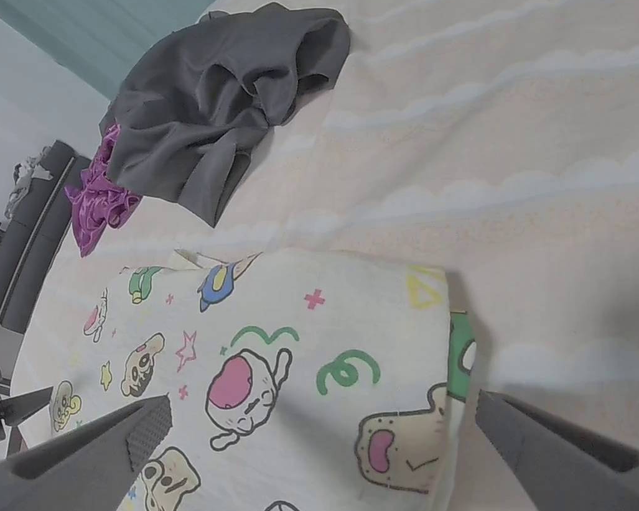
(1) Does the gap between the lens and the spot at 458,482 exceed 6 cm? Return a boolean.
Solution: true
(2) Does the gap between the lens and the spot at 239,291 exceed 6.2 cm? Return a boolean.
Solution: true
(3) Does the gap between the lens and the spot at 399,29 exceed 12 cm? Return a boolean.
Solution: true
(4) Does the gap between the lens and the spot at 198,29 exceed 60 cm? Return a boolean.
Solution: false
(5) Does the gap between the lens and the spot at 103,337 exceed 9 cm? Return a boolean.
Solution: true
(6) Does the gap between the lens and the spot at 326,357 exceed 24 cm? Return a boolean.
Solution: false
